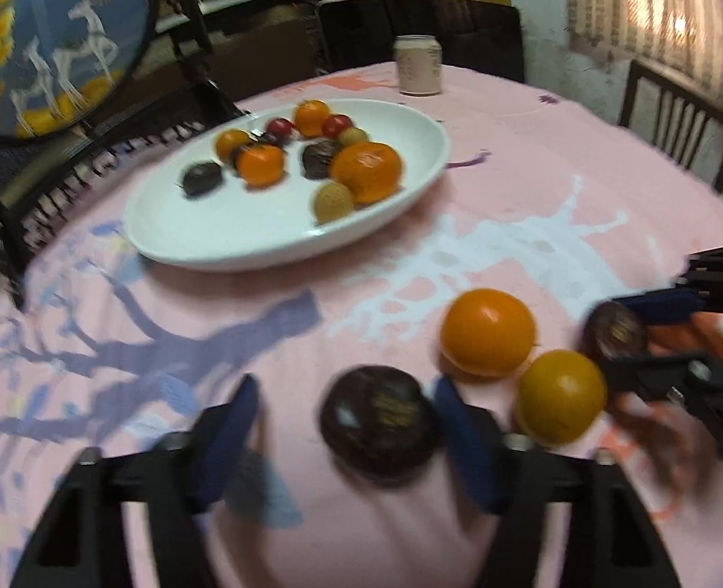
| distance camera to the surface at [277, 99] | 0.454 meters |
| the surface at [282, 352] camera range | 0.145 meters |
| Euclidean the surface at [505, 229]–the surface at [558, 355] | 0.107 meters |
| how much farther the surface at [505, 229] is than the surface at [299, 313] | 0.026 meters |
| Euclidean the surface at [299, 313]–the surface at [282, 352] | 0.023 meters |
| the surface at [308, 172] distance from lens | 0.232 meters |
